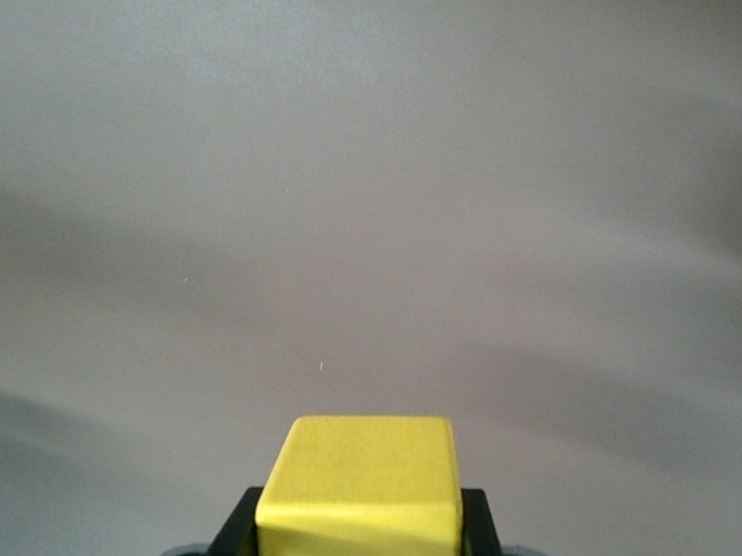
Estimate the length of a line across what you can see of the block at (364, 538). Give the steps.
True size ≈ 4.8 cm
Opposite edges: (257, 538), (461, 538)
Apparent size = 461 - 257 = 204 px
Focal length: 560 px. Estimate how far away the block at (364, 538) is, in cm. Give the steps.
Distance from the camera = focal length · true size / apparent size = 560 · 4.8 / 204 = 13.2 cm
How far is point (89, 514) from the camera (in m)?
0.54
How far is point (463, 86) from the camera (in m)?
0.39
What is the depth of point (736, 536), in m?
0.48
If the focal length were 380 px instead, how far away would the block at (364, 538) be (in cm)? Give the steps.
Distance from the camera = focal length · true size / apparent size = 380 · 4.8 / 204 = 8.9 cm
